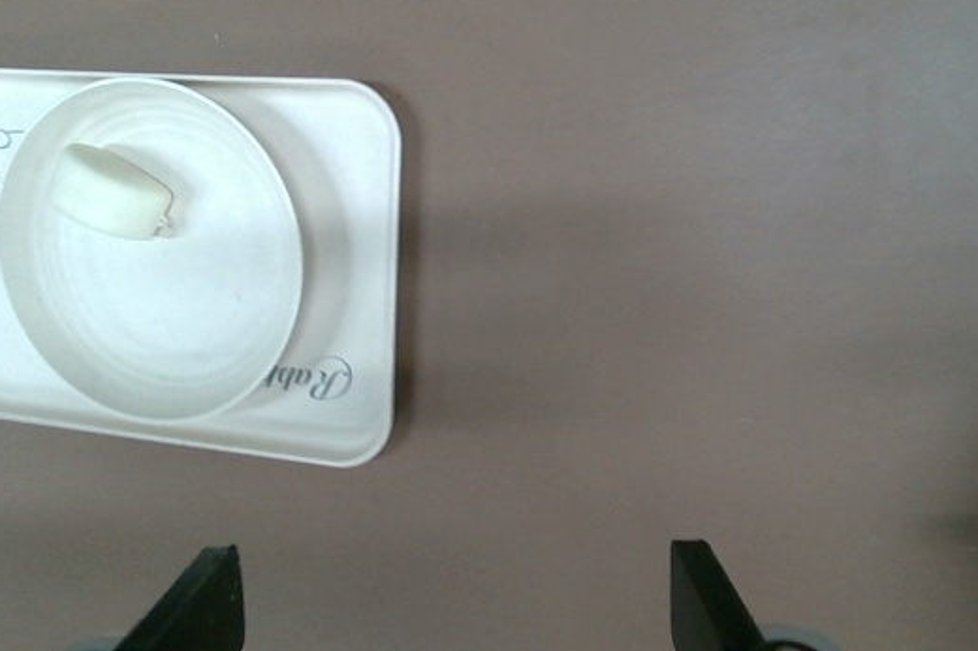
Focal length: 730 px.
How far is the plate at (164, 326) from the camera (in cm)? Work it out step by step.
Real size: about 20.2 cm
Opposite edges: (149, 79), (149, 418)
Size in the image = 418 - 79 = 339 px
Depth = focal length * real size / size in the image = 730 * 20.2 / 339 = 43.5 cm
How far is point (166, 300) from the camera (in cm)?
43.3
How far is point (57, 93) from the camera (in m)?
0.429
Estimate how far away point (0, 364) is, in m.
0.468
